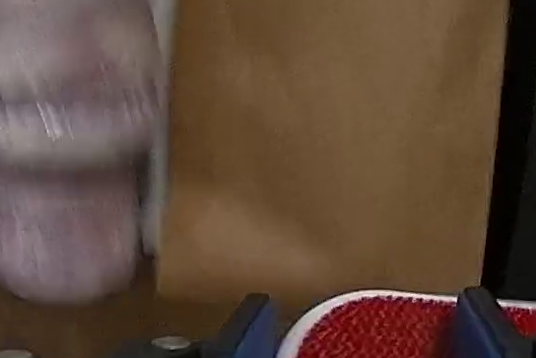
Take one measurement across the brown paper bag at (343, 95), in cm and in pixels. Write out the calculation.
True size ≈ 20.5 cm
Opposite edges: (171, 83), (497, 107)
Apparent size = √((497 − 171)² + (107 − 83)²) = 327 px
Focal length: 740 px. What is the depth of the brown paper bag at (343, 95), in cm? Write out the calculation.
Depth = focal length × true size ÷ apparent size = 740 × 20.5 ÷ 327 = 46.4 cm
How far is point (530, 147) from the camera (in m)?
0.41
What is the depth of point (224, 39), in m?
0.45
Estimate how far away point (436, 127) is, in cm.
43.5
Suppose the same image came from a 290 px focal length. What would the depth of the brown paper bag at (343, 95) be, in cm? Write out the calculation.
Depth = focal length × true size ÷ apparent size = 290 × 20.5 ÷ 327 = 18.2 cm
